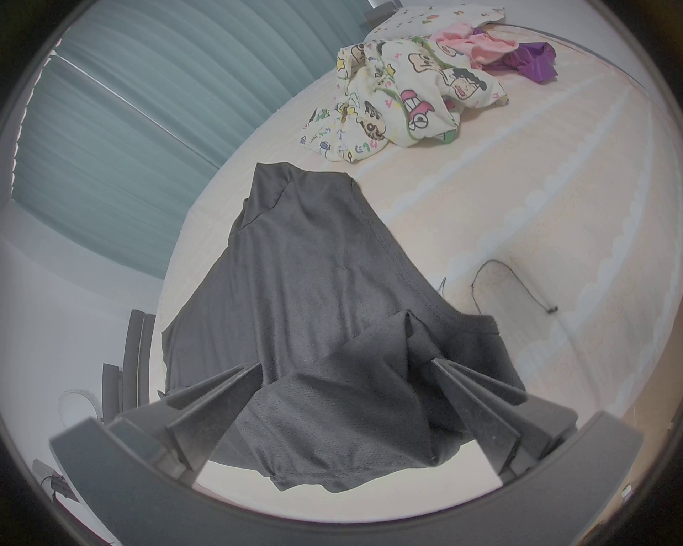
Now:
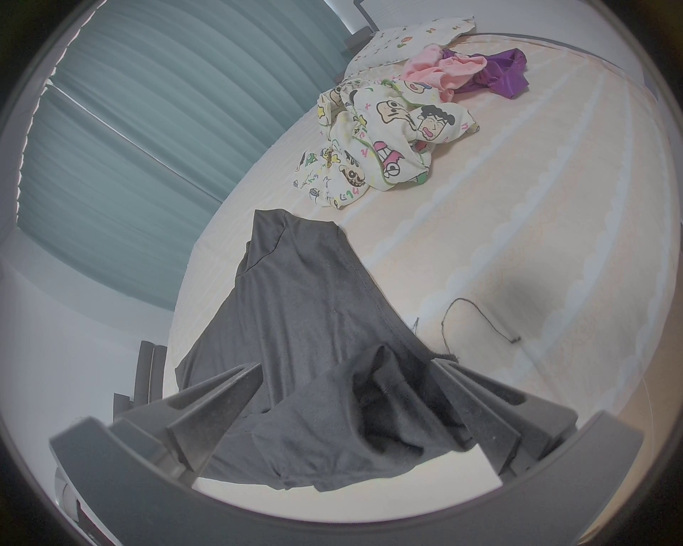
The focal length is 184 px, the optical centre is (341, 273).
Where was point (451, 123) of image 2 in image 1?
[483, 88]
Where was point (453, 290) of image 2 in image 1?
[485, 251]
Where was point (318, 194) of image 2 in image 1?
[329, 148]
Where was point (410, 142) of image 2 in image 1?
[442, 96]
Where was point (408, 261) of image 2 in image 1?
[434, 216]
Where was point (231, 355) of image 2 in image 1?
[218, 319]
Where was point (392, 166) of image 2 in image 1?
[419, 118]
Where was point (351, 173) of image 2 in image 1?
[370, 126]
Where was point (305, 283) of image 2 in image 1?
[309, 238]
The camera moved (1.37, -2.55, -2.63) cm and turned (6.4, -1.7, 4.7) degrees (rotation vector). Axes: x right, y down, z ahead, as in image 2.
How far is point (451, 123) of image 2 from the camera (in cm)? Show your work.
In image 1: (483, 88)
Lens distortion: too large to triangulate
Depth by eye ~ 15.6 cm
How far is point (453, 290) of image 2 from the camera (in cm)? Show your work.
In image 1: (485, 251)
Lens distortion: too large to triangulate
Depth by eye ~ 13.3 cm
